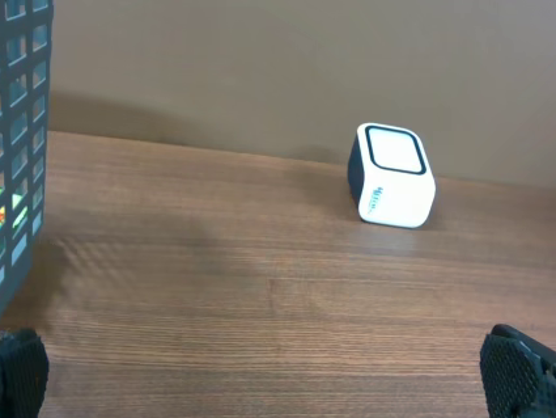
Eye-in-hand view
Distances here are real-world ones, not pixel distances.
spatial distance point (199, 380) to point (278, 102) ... 41.8cm
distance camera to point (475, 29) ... 58.3cm
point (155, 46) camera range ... 54.1cm
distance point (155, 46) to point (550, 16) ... 54.1cm
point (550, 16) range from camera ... 58.6cm
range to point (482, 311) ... 41.3cm
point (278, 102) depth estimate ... 60.4cm
